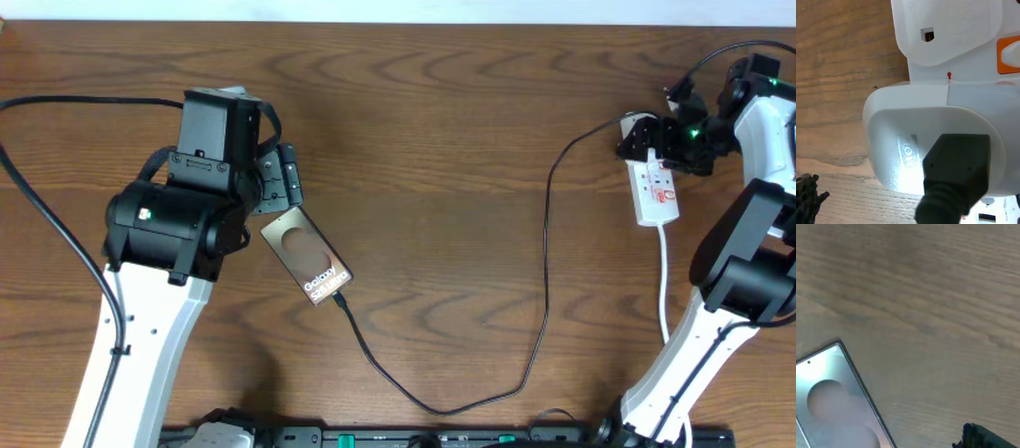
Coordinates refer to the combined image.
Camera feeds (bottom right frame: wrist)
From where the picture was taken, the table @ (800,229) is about 37.8 cm away.
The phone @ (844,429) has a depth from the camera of 35.2 cm.
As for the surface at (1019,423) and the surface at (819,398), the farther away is the surface at (1019,423).
